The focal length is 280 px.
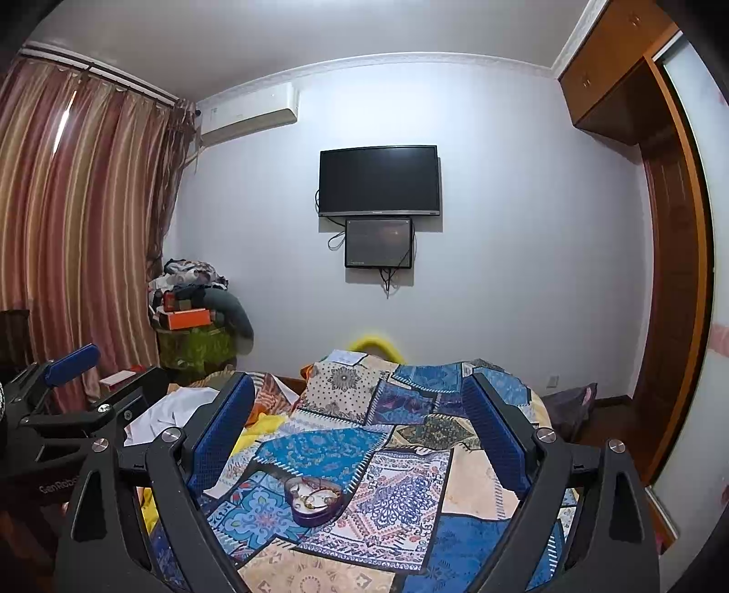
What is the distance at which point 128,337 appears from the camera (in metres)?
1.437

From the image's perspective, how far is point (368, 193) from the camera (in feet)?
5.230

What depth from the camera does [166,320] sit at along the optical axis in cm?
150.8

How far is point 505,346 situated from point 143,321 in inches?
95.04

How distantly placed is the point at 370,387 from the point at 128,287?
1750mm

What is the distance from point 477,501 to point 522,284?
1491mm

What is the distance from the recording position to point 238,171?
6.093 feet

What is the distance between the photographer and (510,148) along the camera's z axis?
1415 mm

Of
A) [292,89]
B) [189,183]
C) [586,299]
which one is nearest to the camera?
[586,299]

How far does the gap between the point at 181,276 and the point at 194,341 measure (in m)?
0.487

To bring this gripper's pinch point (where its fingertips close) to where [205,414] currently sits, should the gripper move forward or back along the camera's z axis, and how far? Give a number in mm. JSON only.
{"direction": "back", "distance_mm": 37}

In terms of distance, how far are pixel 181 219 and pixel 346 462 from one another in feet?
7.734

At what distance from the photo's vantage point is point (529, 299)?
1.511m

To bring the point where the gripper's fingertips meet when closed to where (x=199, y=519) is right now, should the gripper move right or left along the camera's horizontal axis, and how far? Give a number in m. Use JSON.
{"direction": "left", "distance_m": 0.042}

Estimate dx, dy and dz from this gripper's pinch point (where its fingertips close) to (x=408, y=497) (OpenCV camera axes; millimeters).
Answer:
(82, 273, 232)

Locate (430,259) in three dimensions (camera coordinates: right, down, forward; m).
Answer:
(0.446, -0.254, 1.629)

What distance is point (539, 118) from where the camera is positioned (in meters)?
1.322

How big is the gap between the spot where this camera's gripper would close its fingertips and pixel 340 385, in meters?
0.782

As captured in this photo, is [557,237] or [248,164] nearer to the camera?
[557,237]

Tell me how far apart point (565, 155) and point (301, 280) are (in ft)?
6.694

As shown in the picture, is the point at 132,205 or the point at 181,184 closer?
the point at 132,205

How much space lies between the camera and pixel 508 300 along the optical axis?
1.546 m

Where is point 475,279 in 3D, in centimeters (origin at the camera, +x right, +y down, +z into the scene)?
(72.0, -13.2, 158.1)

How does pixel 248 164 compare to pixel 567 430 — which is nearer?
pixel 567 430

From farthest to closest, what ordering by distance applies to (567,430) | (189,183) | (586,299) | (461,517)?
(189,183)
(586,299)
(567,430)
(461,517)

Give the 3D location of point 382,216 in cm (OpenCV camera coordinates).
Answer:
(16.0, -50.3, 161.3)

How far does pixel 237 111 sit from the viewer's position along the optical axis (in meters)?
1.647
